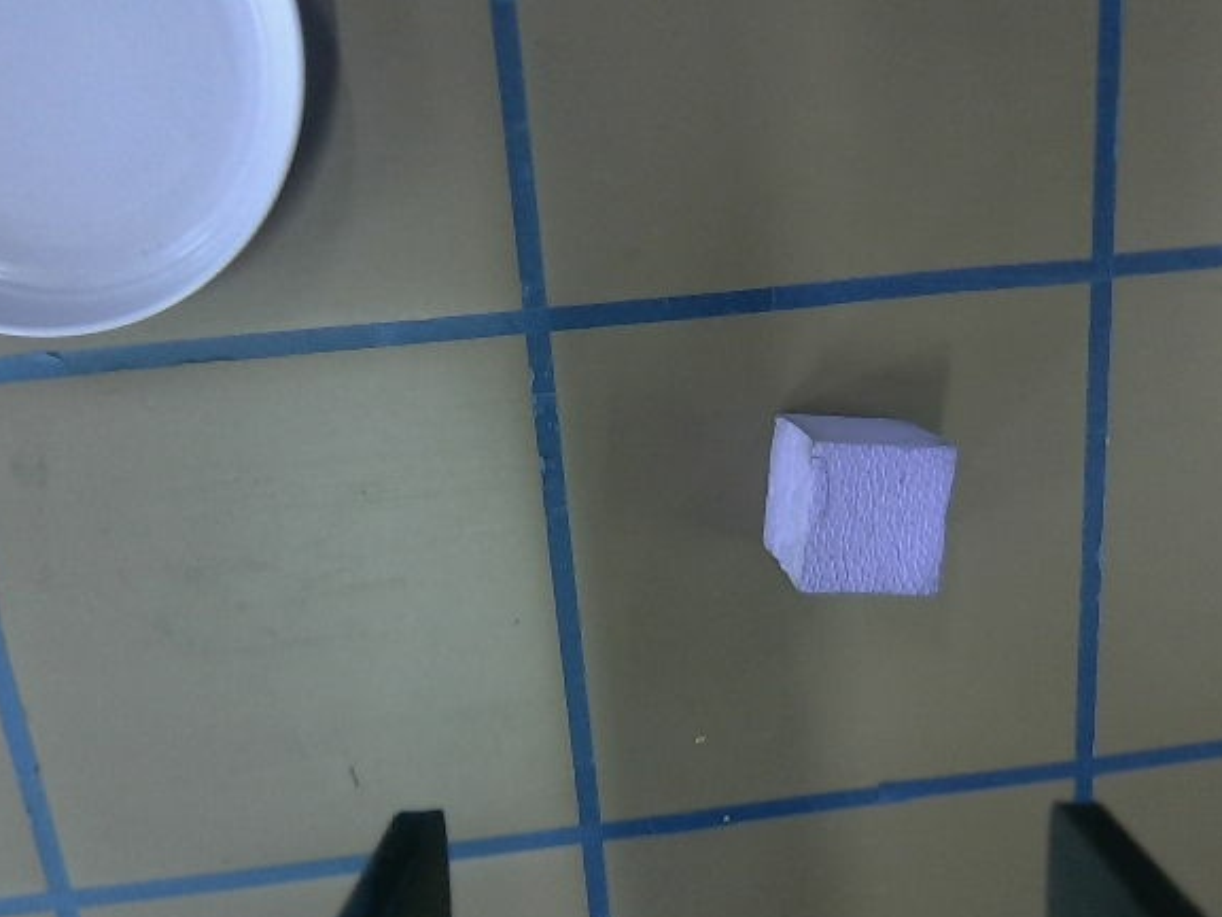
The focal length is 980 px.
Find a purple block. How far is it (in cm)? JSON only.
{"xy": [858, 495], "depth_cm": 36.2}
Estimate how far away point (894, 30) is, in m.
0.384
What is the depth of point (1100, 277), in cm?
41.5
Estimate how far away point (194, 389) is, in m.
0.391
